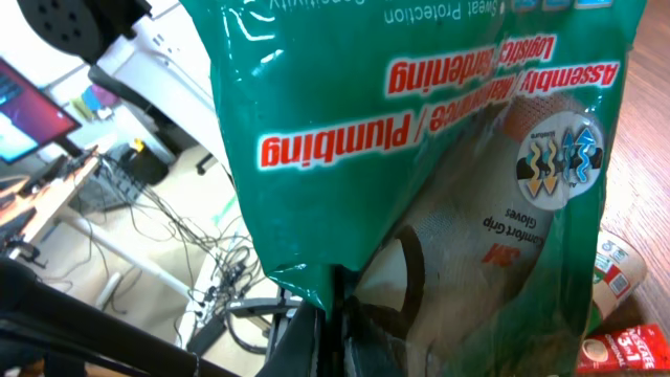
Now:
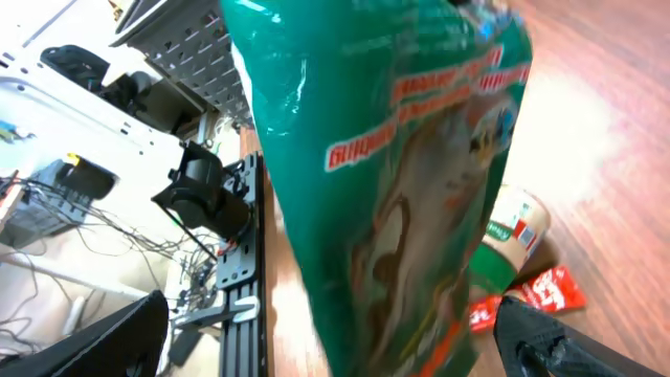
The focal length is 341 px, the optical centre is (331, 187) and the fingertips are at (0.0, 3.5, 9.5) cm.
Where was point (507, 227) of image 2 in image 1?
[599, 270]
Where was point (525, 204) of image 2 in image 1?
[621, 250]
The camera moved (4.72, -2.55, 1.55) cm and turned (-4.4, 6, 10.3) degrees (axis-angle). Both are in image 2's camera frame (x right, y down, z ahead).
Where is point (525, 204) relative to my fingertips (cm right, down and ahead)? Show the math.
Same point in image 1: (621, 250)
Lens distortion: small
With the camera's turn undone = (621, 250) rotated by (4.4, -6, -10.3) degrees = (567, 174)
Parallax in x = 567 - 525 = 42 px
Pixels from centre = 567 - 331 = 236 px
Depth = (focal length * move right - pixels from centre * move ahead) / parallax = (341 * 4.72 - 236 * 1.55) / 42 = (1609.52 - 365.8) / 42 = 1243.72 / 42 = 29.6 cm
Right of the camera = (x - centre x) * depth / focal length = (525 - 331) * 29.6 / 341 = 16.8 cm
Down from the camera = (y - centre y) * depth / focal length = (204 - 187) * 29.6 / 341 = 1.5 cm
From the fingertips = (right, down, depth) - fingertips = (16.8, 1.5, 29.6) - (0.0, 3.5, 9.5) = (16.8, -2.0, 20.1) cm
Between the fingers? no
